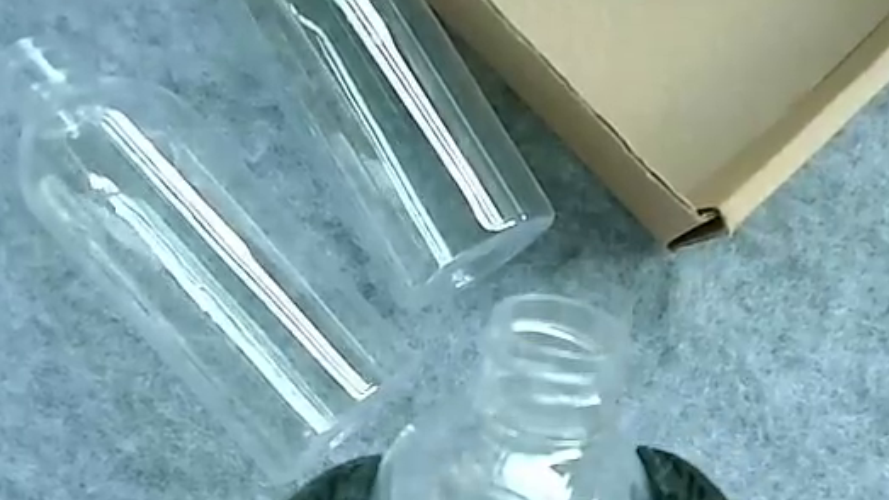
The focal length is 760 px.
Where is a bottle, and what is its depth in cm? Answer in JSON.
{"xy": [141, 193], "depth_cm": 19.3}
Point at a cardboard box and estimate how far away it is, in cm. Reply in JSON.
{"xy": [692, 53], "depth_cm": 20.7}
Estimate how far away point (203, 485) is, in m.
0.190
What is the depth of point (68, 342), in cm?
19.0
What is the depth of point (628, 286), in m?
0.202
